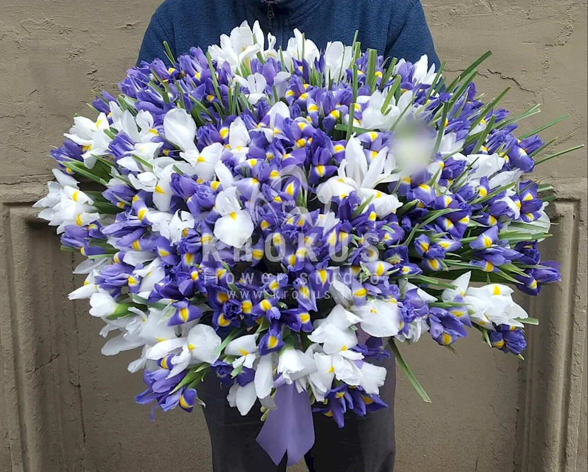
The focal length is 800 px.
For a 140 cm opening, is the bouquet of irises at 298,224 narrow enough? Reply YES or NO.
YES

Could you work out the distance between the purple ribbon at 288,426 and the purple iris flower at 159,390 (cm)? Leave out the unit.
21.3

Along the viewing direction, how far away is the bouquet of irises at 298,224 (cm)? Leave out the unit.
111.4

